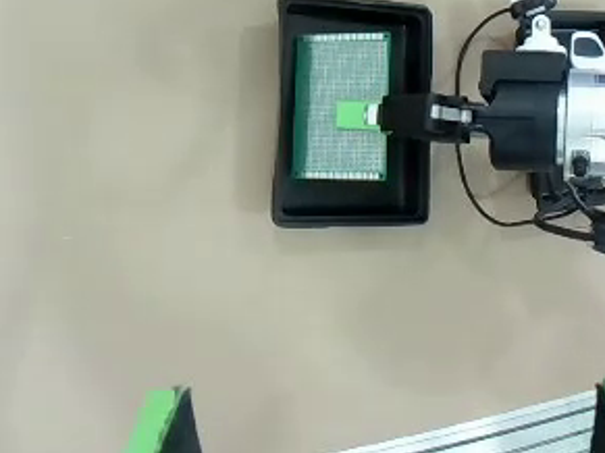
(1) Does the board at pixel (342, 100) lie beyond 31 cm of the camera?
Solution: Yes
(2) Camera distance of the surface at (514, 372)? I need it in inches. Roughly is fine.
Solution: It's roughly 28 in from the lens.
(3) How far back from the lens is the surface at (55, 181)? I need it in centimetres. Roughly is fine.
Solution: The surface at (55, 181) sits about 58 cm away.
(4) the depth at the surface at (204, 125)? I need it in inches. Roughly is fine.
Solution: About 24 in.
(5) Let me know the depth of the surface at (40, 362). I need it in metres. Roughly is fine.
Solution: About 0.59 m from the camera.
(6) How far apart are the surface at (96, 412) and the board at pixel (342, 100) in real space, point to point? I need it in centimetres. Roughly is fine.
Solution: Estimated: 33 cm.
